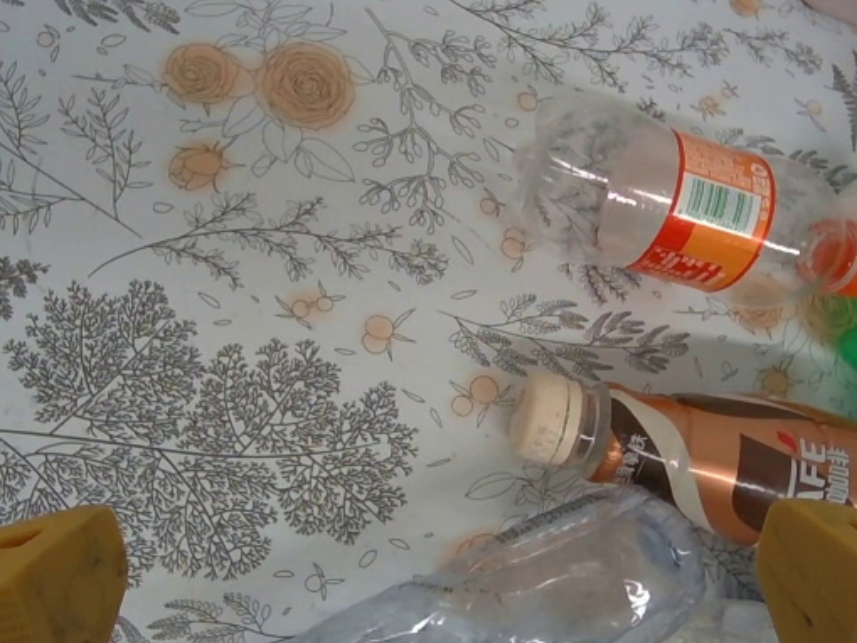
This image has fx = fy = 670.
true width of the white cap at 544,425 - 0.023 m
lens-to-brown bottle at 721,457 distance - 0.228 m
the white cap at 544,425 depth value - 0.232 m
